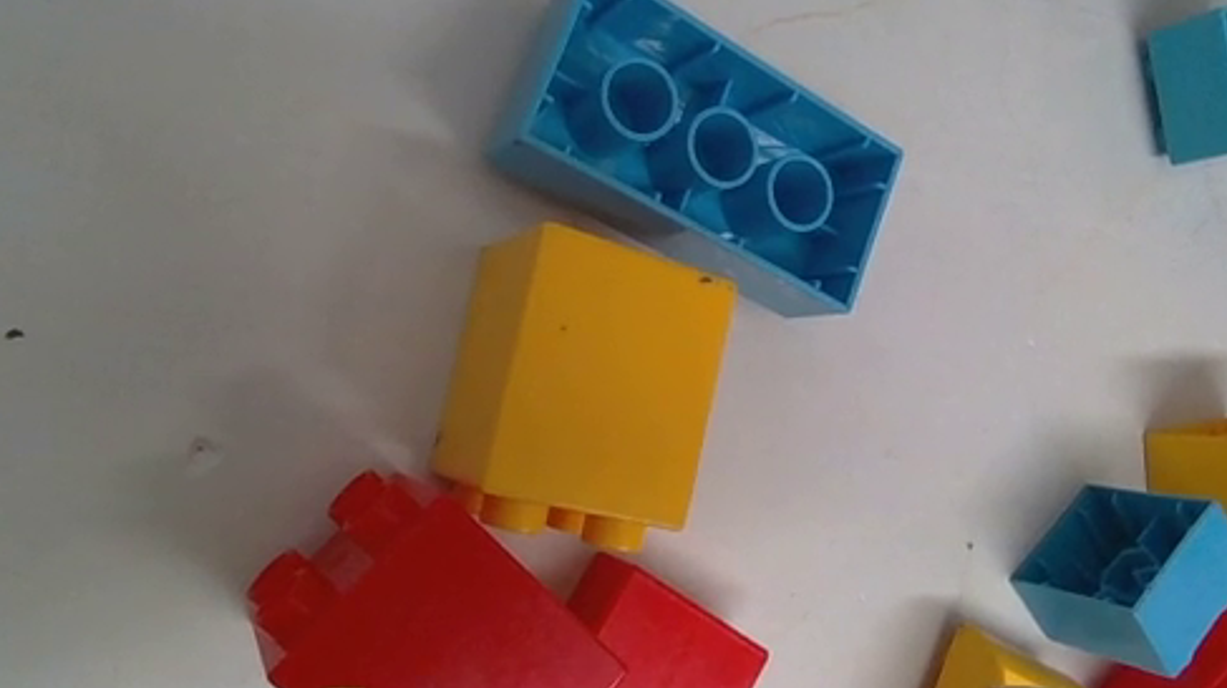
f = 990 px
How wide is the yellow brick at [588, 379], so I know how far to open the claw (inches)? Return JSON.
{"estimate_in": 1.6}
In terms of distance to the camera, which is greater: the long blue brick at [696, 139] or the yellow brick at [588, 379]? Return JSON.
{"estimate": "long blue brick"}
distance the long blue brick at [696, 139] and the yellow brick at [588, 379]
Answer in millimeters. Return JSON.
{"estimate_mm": 49}
